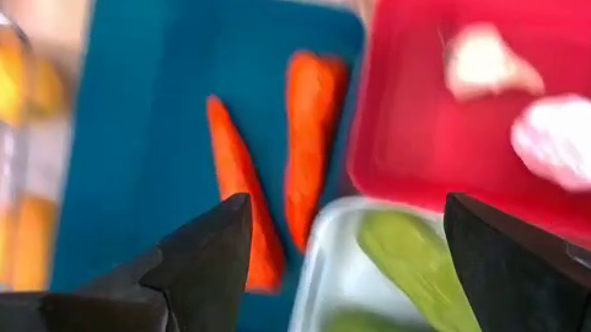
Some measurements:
[INFO] distance, fingertips to the blue bin near (149,140): 0.264 meters.
